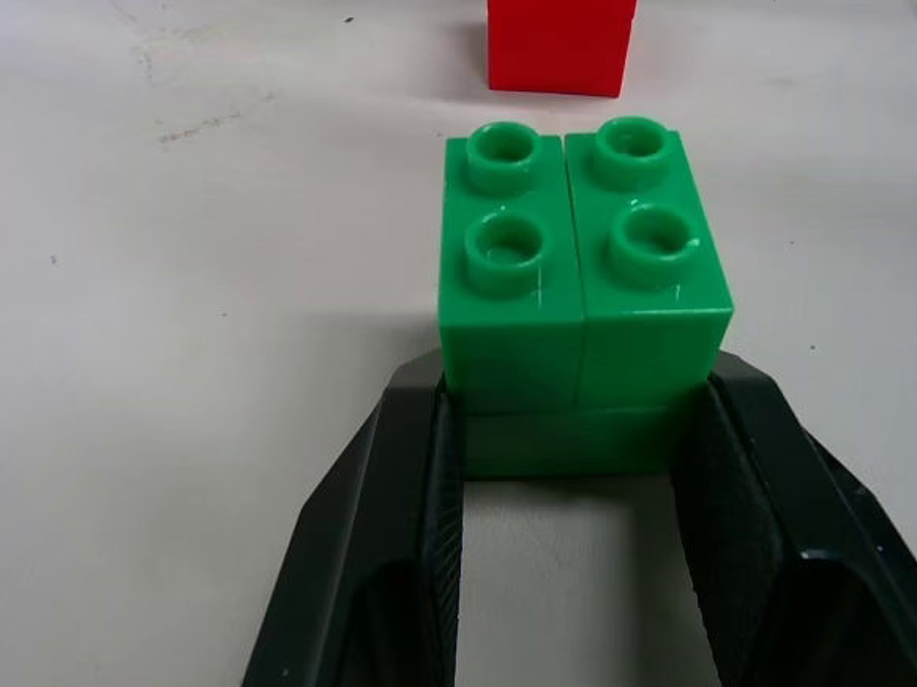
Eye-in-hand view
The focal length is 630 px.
Does the green cube near (654, 283) fit in 3 cm of space side to side? (Y/N)
Y.
Tell me the distance from the viewpoint to the green cube near (654, 283). Answer in a sentence.
It's about 7.2 cm away.
Measure the green cube near (654, 283) for me, longest side. Answer in a sentence.
It measures roughly 4.0 cm.
